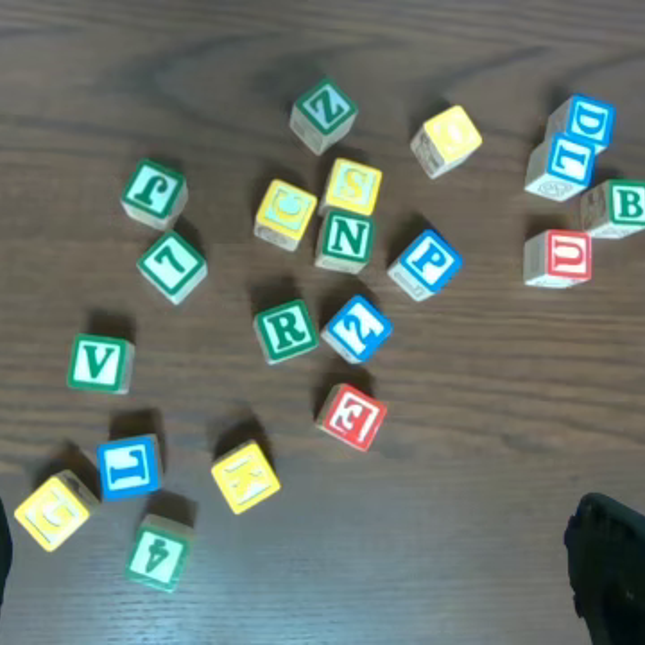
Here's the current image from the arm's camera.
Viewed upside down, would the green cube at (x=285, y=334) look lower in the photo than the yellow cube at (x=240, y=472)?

yes

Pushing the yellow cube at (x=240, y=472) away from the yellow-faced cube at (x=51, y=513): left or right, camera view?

right

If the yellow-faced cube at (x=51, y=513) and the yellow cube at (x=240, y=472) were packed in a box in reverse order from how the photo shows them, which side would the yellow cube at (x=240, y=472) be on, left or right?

left

